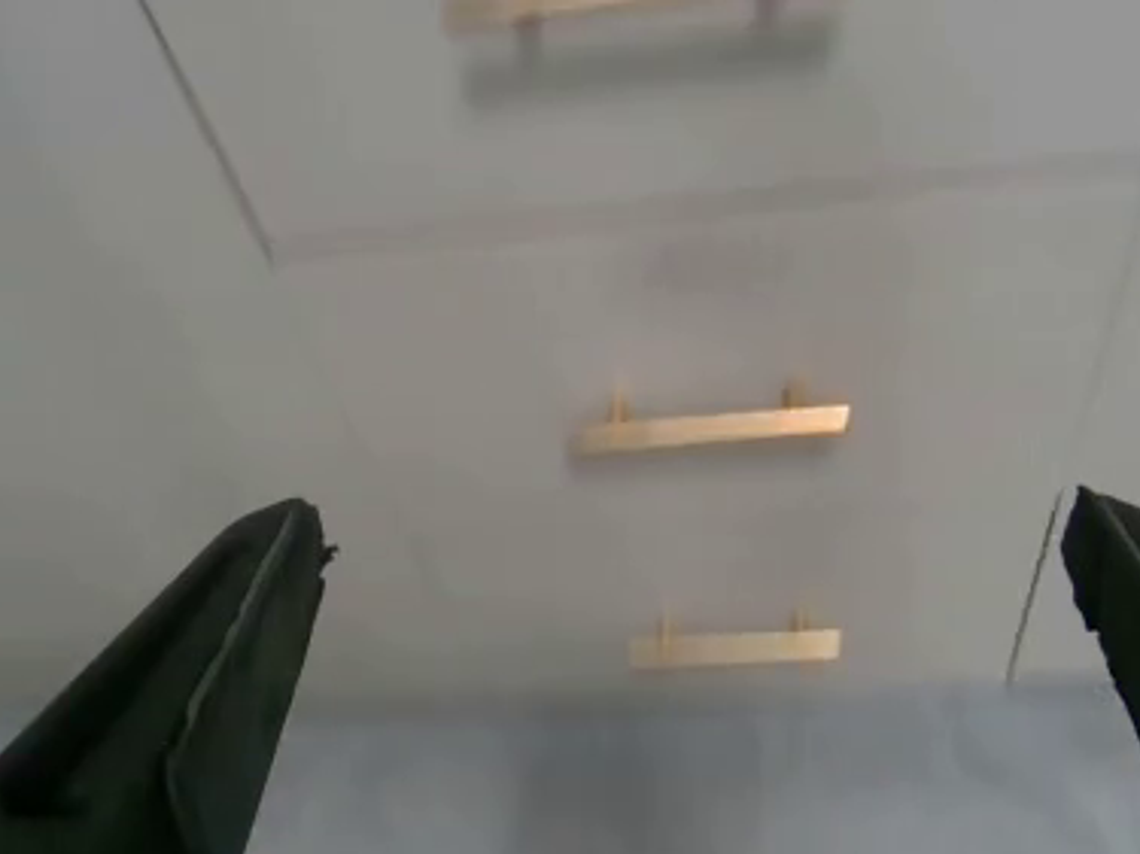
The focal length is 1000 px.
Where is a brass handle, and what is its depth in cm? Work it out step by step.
Position in the image: (807, 642)
Opposite edges: (630, 647), (839, 637)
Apparent size = √((839 − 630)² + (647 − 637)²) = 209 px
Real size ≈ 15.6 cm
Depth = focal length × real size ÷ apparent size = 1000 × 15.6 ÷ 209 = 74.6 cm
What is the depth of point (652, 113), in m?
0.404
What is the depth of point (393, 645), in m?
0.780
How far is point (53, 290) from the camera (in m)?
0.491
